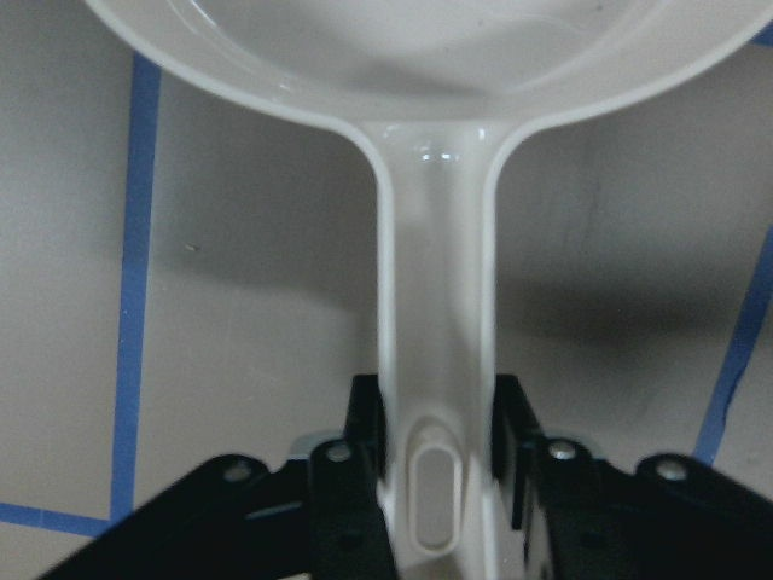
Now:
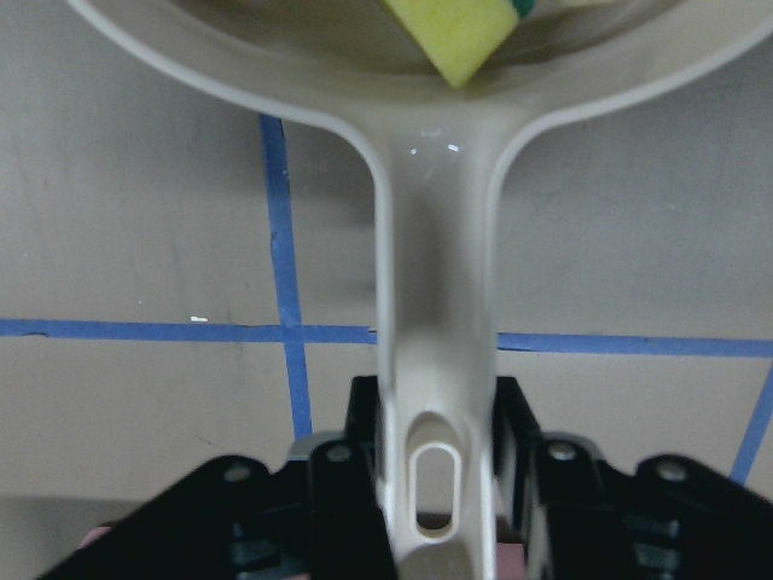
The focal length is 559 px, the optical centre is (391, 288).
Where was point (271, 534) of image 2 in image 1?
on the gripper
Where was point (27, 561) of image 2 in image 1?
out of view
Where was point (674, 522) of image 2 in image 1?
on the gripper
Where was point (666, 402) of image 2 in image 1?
out of view
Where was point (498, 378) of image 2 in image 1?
on the gripper
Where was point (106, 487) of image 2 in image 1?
out of view
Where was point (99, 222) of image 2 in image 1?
hidden
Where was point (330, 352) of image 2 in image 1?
out of view
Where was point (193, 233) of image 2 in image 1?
hidden
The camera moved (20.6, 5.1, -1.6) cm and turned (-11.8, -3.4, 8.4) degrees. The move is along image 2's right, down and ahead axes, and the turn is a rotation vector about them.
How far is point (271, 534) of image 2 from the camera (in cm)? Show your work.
Same point in image 1: it moves with the camera, so can't triangulate
Depth by eye ≈ 10.0 cm
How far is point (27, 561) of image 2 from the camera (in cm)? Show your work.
Same point in image 1: out of view, so can't triangulate
Depth by eye ≈ 31.1 cm
